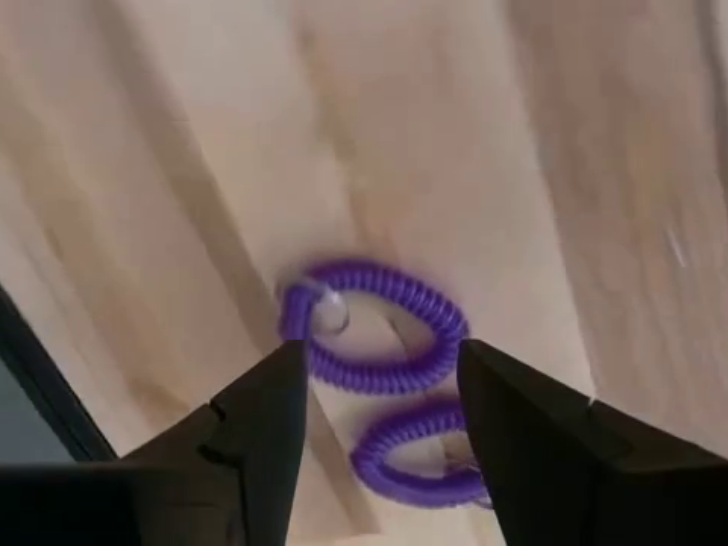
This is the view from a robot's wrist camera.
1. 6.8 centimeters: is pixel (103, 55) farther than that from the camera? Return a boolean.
true
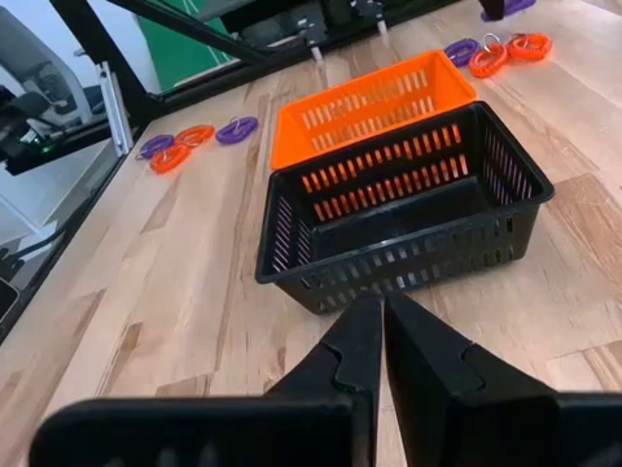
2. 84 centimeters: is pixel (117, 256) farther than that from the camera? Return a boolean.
false
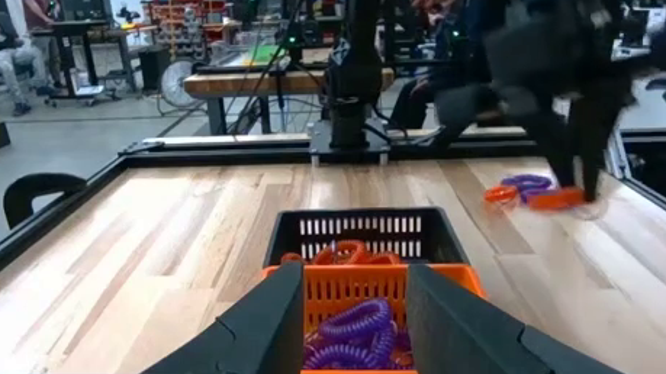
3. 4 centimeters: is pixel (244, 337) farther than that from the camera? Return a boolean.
true
